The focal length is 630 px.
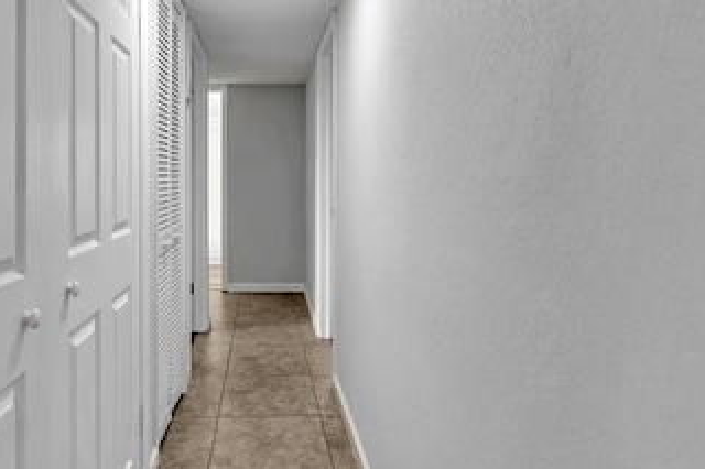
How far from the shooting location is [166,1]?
9.28ft

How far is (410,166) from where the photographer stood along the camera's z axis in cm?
185

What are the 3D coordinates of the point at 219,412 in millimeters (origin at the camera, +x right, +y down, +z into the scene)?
(-718, 929, 3324)

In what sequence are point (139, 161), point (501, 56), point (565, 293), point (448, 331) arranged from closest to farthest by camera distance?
point (565, 293)
point (501, 56)
point (448, 331)
point (139, 161)

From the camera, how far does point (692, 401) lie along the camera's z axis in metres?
0.67

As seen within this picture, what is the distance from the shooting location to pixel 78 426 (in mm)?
1542

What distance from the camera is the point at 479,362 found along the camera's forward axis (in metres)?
1.27

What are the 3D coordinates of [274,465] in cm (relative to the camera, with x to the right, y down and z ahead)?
(-35, 99, 277)

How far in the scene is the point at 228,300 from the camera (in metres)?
6.39

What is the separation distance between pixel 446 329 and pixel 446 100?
0.53 metres

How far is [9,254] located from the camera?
43.1 inches

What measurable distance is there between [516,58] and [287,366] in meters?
3.40

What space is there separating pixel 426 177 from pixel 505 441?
2.39ft

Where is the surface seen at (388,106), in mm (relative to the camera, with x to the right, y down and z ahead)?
(113, -444, 2172)

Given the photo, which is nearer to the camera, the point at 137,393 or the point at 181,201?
the point at 137,393

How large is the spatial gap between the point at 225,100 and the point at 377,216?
4591mm

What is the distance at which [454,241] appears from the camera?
4.68 feet

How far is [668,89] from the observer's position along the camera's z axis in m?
0.69

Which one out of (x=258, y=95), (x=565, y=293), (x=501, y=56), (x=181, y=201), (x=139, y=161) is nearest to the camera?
(x=565, y=293)

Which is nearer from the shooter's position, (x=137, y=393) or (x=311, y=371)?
(x=137, y=393)

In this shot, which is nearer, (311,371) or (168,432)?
(168,432)

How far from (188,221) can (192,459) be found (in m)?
1.74

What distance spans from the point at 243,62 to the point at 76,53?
3927 mm
